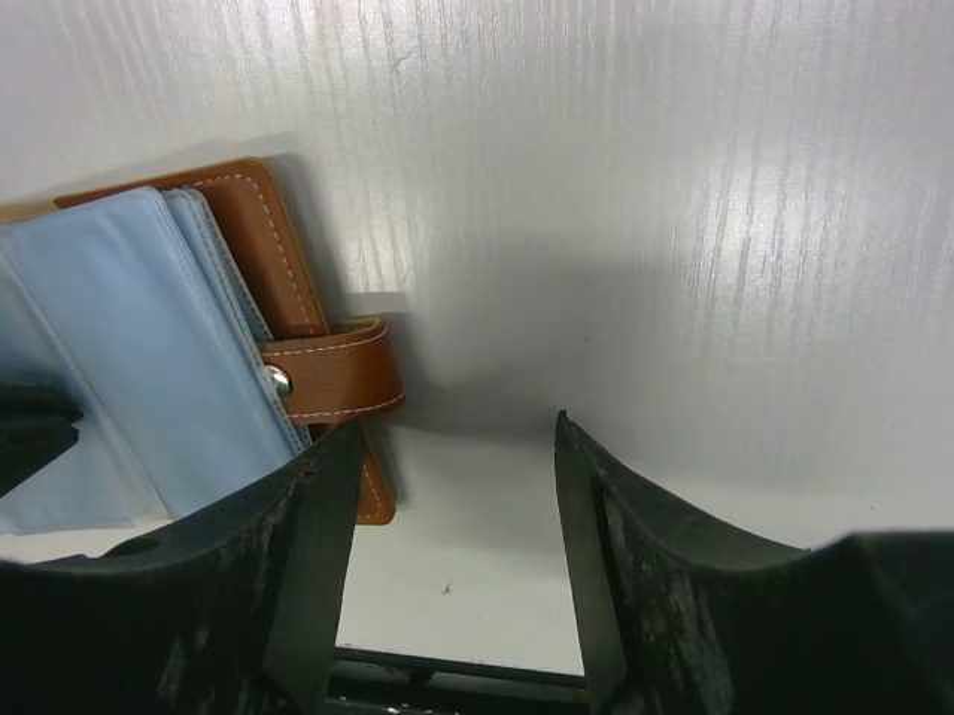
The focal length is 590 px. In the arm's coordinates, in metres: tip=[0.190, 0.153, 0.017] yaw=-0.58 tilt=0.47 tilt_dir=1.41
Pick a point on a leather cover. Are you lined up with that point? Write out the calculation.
Leather cover: at (240, 189)
Spot straight below the gripper: (463, 424)
Gap right in the picture ≈ -0.044 m
Gap up in the picture ≈ 0.062 m
Picture right, in the arm's axes = (cos(yaw), sin(yaw)) = (cos(-0.58), sin(-0.58)) = (0.836, -0.548)
Picture up, in the arm's axes = (-sin(yaw), cos(yaw)) = (0.548, 0.836)
Move = gap right × picture right + gap up × picture up = -0.044 × (0.836, -0.548) + 0.062 × (0.548, 0.836) = (-0.003, 0.076) m
New position = tip + move = (0.190, 0.153) + (-0.003, 0.076) = (0.187, 0.229) m
Length of the move = √((-0.003)² + 0.076²) = 0.076 m
Lined up (within 0.02 m)? 0.076 ≥ 0.02, so no
